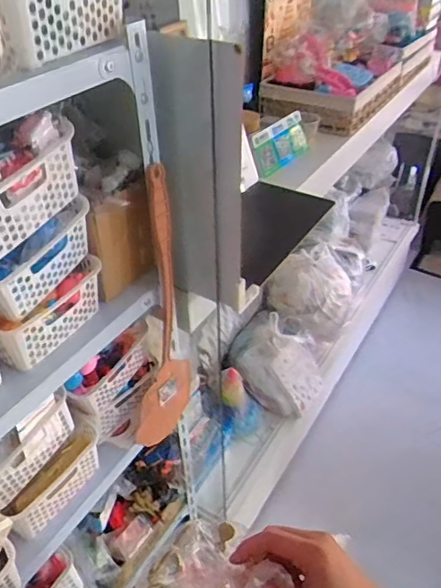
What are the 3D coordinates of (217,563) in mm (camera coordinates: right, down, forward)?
(-3, 253, 483)

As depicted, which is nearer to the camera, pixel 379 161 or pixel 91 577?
pixel 91 577

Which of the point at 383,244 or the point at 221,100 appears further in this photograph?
the point at 383,244

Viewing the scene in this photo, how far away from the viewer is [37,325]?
0.638m

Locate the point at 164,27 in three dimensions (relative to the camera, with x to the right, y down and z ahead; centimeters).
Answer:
(-11.4, -54.0, 103.1)

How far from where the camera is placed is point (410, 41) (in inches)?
71.01

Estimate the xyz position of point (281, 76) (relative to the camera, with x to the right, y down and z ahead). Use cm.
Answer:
(16.3, -58.6, 137.6)

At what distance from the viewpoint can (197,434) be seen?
4.384 ft

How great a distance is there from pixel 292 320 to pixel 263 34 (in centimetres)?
81.0

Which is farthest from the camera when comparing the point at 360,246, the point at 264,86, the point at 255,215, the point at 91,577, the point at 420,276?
the point at 420,276

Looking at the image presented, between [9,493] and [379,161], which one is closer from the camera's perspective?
[9,493]

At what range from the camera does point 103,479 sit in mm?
905

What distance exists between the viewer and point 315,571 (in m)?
0.436

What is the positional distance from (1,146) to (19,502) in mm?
500

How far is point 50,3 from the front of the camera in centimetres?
49.4

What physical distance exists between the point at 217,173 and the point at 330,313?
98.3 cm

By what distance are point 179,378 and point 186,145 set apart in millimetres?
431

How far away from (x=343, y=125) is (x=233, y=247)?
75.5 centimetres

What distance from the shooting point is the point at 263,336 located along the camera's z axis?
1510 millimetres

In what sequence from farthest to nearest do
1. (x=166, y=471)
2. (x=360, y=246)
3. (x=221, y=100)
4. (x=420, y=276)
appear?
(x=420, y=276)
(x=360, y=246)
(x=166, y=471)
(x=221, y=100)

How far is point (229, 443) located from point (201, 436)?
0.124 metres

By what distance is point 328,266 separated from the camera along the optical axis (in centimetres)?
161.6

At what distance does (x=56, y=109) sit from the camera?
0.549m
